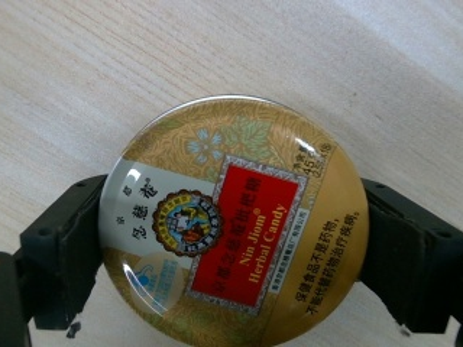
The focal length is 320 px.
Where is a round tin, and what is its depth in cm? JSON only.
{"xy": [233, 207], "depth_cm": 7.0}
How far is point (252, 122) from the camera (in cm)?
6.7
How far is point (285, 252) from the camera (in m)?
0.07
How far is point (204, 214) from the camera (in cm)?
7.1
